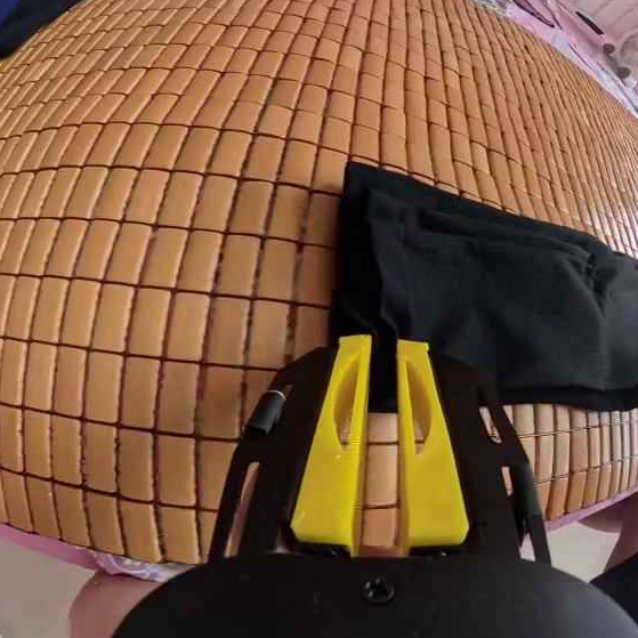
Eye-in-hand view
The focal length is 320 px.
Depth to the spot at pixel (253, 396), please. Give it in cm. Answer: The camera is 17.4 centimeters from the spot at pixel (253, 396).
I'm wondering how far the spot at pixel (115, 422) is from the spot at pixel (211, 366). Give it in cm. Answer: About 6.7 centimeters apart.
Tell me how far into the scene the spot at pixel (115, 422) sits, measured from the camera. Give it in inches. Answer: Its depth is about 6.3 inches.
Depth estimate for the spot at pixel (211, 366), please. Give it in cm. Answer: 17.6 centimeters.
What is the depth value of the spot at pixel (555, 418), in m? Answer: About 0.208 meters from the camera.
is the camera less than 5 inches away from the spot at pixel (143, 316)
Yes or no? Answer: No
